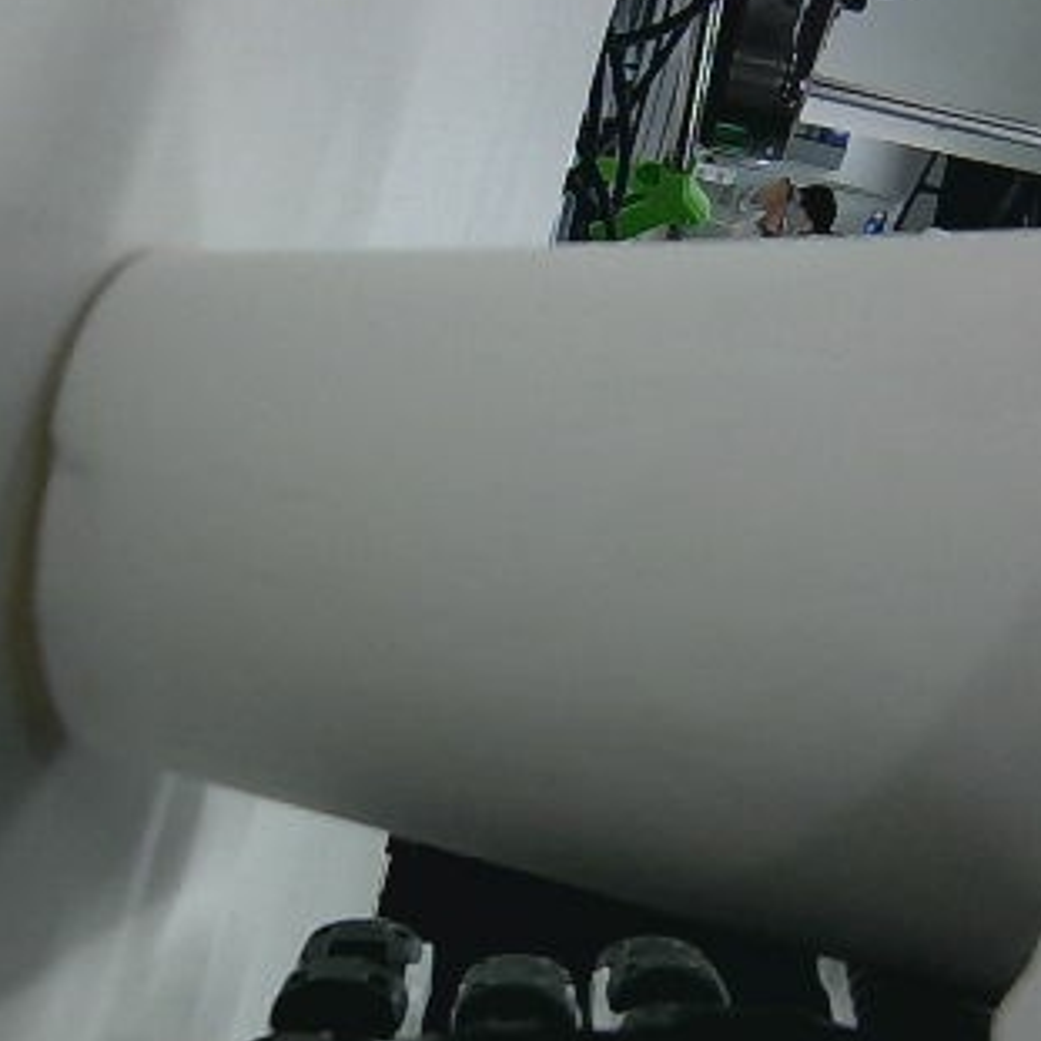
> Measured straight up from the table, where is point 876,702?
75 mm
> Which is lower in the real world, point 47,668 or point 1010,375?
point 47,668
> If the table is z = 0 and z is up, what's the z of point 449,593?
42 mm
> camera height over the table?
58 mm
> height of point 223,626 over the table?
22 mm
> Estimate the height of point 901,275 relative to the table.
70 mm
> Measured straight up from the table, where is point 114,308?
0 mm
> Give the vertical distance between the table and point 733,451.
61 mm
